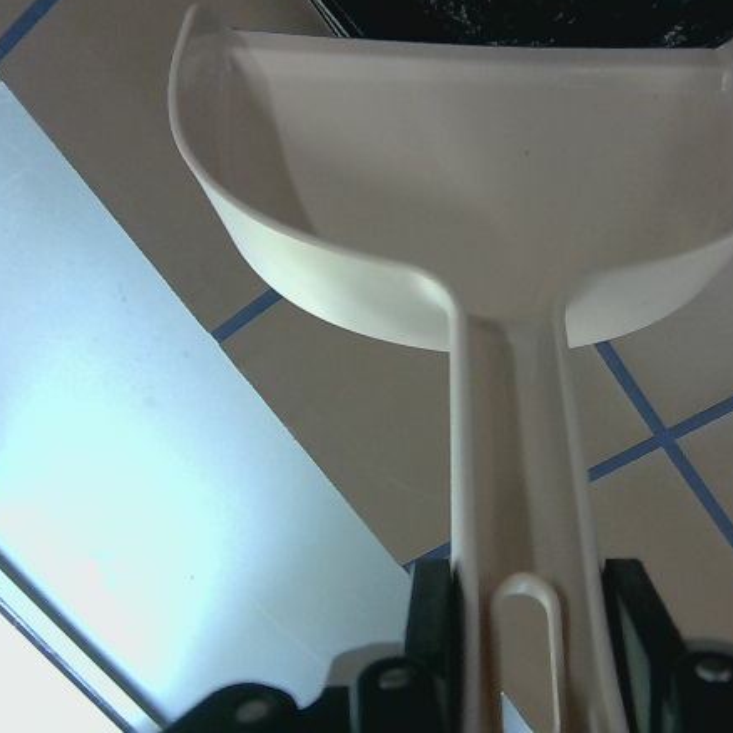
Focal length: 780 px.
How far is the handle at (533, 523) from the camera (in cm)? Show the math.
True span ≈ 2.6 cm
Edges: (452, 527), (590, 521)
Span in pixels = sqrt((590 - 452)^2 + (527 - 521)^2) = 138 px
Distance = focal length * true span / span in pixels = 780 * 2.6 / 138 = 14.7 cm
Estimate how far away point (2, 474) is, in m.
1.680
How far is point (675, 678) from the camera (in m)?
0.109
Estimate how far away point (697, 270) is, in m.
0.207
